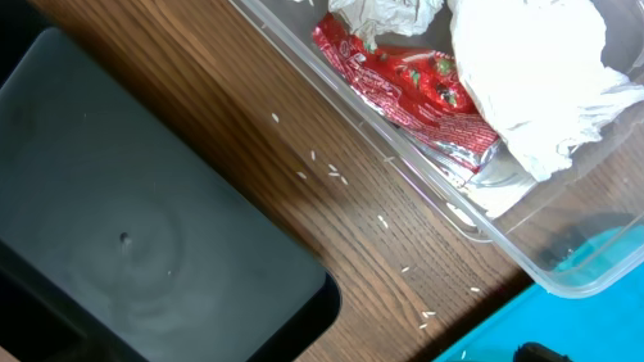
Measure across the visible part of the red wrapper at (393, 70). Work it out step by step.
Real size ≈ 11.9 cm
Endpoints: (323, 22), (496, 140)
Size in pixels = √((496 - 323)² + (140 - 22)²) = 209 px
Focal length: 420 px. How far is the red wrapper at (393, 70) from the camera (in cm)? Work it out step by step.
Distance from the camera = focal length × real size / size in pixels = 420 × 11.9 / 209 = 23.9 cm
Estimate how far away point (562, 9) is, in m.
0.229
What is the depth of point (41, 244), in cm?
29.7
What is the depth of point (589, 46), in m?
0.237
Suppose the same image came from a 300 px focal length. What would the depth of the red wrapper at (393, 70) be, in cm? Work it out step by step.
Distance from the camera = focal length × real size / size in pixels = 300 × 11.9 / 209 = 17.1 cm
